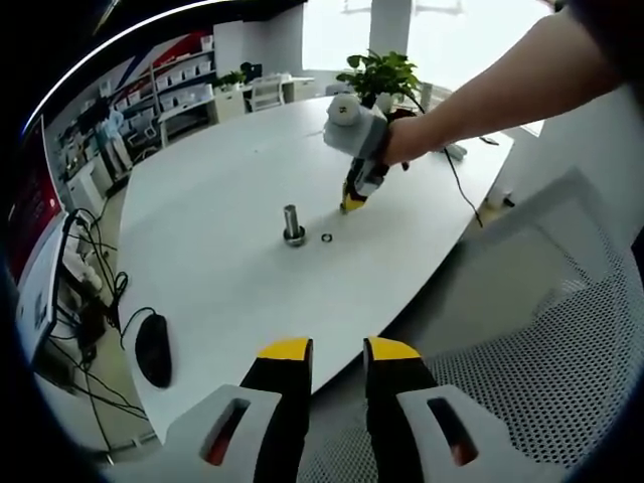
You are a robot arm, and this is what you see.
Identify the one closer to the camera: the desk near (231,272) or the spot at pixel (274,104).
the desk near (231,272)
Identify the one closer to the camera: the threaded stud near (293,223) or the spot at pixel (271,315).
the spot at pixel (271,315)
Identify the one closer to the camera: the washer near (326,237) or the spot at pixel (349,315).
the spot at pixel (349,315)
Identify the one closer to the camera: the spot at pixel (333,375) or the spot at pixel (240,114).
the spot at pixel (333,375)
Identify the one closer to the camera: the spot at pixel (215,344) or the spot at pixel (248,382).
the spot at pixel (248,382)
